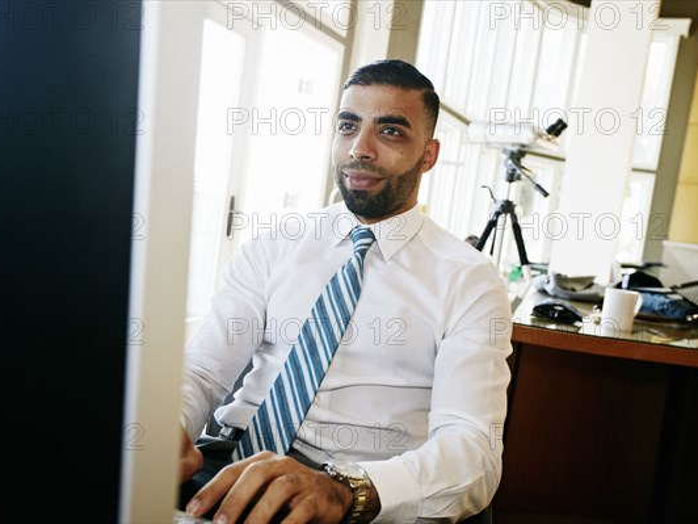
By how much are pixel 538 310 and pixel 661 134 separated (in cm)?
605

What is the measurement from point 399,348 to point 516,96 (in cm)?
678

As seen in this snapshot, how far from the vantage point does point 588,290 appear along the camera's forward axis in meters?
2.56

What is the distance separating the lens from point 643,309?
2203 mm

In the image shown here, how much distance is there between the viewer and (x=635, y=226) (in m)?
7.01

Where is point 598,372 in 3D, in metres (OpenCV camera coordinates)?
(0.75, 0.33, 1.98)

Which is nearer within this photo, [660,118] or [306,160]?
[306,160]

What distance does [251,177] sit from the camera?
11.3 feet

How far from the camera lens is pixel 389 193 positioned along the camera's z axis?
1.39 m

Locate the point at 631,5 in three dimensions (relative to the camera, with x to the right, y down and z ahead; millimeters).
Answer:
(1475, -1335, 3433)

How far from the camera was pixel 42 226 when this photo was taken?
319 millimetres

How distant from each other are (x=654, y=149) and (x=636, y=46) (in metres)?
4.37

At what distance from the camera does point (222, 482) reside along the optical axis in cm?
77

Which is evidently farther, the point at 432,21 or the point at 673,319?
the point at 432,21

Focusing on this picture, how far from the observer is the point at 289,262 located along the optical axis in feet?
4.39

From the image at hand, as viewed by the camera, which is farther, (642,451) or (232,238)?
(232,238)

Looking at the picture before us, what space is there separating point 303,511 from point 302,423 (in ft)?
1.33

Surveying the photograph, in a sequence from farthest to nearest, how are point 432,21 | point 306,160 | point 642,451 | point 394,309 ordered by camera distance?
1. point 432,21
2. point 306,160
3. point 642,451
4. point 394,309

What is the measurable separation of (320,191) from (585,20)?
5.26 metres

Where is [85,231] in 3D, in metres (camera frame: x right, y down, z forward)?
(-0.13, -0.01, 0.32)

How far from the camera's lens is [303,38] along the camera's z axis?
326cm

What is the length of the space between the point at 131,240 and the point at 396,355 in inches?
37.0

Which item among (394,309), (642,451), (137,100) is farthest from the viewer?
(642,451)
